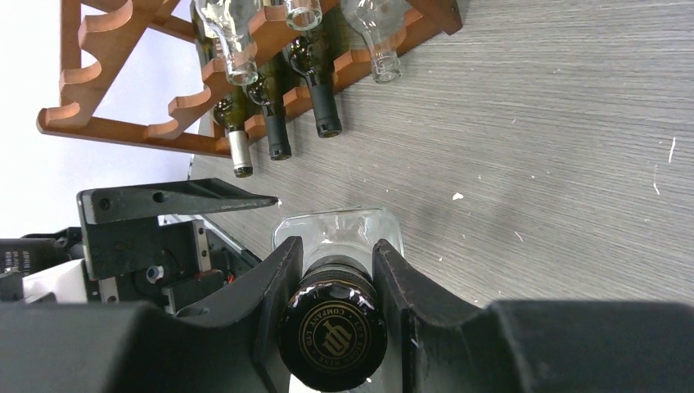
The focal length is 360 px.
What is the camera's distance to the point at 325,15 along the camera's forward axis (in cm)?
41.7

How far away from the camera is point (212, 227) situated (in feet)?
2.212

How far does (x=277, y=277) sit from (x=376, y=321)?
0.097 ft

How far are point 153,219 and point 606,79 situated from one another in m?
0.352

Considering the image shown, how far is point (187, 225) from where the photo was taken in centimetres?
30.2

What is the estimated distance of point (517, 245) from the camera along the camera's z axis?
0.298 m

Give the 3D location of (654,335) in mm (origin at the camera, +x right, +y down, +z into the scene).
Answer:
(28, 12, 31)

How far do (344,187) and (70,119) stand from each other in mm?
340

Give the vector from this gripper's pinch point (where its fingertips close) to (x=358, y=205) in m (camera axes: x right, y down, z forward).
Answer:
(0.021, -0.013, 0.272)

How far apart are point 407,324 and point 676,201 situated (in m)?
0.260

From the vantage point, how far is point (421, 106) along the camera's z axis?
1.203 feet

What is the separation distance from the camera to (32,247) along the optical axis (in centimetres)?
26.6

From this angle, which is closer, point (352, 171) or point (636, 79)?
point (636, 79)

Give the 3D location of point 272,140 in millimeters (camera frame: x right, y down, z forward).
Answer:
(-94, -81, 477)

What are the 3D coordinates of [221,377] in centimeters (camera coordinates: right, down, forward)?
(-2.0, 2.9, 5.7)

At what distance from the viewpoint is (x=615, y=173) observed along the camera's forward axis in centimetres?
25.3

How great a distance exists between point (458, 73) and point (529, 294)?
210 mm

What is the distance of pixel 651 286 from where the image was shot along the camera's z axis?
0.238m

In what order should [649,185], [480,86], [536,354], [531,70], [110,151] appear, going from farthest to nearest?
[110,151], [480,86], [531,70], [649,185], [536,354]

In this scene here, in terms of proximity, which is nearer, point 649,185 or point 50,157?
point 649,185

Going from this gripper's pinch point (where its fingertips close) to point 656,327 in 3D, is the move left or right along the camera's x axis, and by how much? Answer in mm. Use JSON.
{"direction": "right", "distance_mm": 32}

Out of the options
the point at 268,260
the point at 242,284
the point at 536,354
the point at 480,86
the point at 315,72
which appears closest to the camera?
the point at 536,354

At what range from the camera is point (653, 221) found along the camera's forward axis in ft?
0.781

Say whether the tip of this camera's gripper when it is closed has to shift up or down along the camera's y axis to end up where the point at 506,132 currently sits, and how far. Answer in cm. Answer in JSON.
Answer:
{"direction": "up", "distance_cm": 7.8}

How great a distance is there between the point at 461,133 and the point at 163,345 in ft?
1.092

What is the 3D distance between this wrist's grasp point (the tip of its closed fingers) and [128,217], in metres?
0.166

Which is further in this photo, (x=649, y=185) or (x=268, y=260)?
(x=649, y=185)
